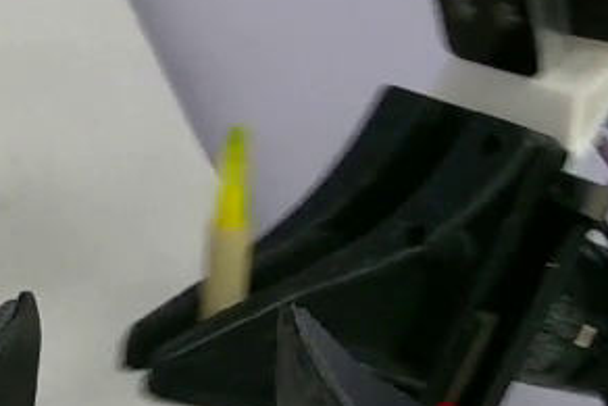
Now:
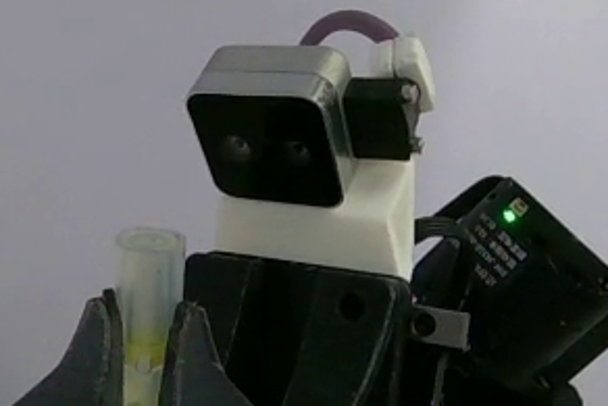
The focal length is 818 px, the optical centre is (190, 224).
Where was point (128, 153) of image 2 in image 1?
out of view
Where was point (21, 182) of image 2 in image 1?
out of view
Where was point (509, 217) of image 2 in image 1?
moved
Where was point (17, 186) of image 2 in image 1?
out of view
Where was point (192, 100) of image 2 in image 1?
moved
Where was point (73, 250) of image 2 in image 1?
[362, 63]
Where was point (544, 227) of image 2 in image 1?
moved
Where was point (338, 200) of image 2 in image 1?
moved
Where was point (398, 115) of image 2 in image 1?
moved
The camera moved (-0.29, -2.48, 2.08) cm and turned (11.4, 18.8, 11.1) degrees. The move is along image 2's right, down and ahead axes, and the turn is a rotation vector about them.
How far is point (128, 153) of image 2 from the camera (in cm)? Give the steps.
Same point in image 1: out of view, so can't triangulate
Estimated depth ≈ 79.9 cm
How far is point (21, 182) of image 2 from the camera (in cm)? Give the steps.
Same point in image 1: out of view, so can't triangulate
Estimated depth ≈ 81.8 cm
